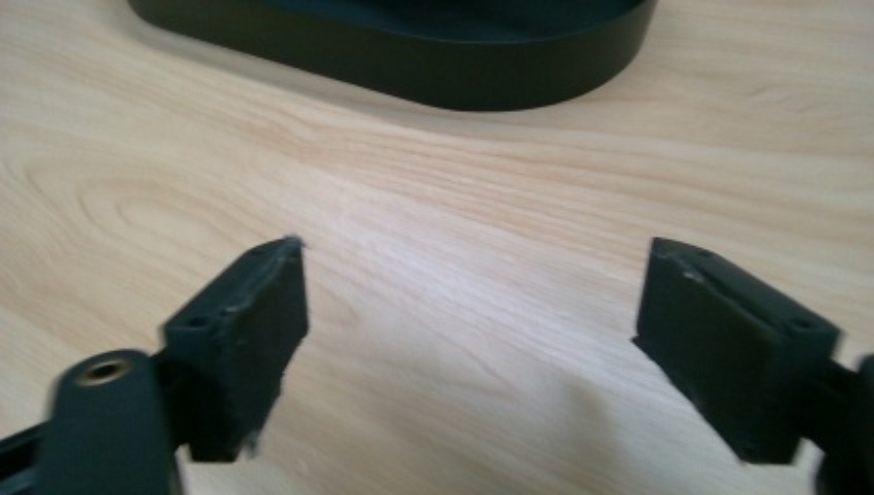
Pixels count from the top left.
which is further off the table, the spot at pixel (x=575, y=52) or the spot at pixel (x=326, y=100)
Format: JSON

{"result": "spot at pixel (x=575, y=52)"}

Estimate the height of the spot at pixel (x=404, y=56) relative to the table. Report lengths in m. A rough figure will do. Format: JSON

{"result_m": 0.02}

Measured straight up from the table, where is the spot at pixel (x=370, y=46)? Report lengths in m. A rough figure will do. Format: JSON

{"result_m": 0.02}

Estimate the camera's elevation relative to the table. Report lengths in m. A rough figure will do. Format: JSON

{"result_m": 0.12}

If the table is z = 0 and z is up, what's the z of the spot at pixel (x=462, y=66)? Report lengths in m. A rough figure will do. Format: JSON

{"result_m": 0.02}

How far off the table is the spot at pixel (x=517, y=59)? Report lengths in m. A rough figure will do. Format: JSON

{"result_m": 0.02}

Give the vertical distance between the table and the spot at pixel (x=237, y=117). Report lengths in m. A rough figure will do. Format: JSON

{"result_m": 0.00}

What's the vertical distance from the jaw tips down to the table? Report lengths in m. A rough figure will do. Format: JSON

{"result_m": 0.02}

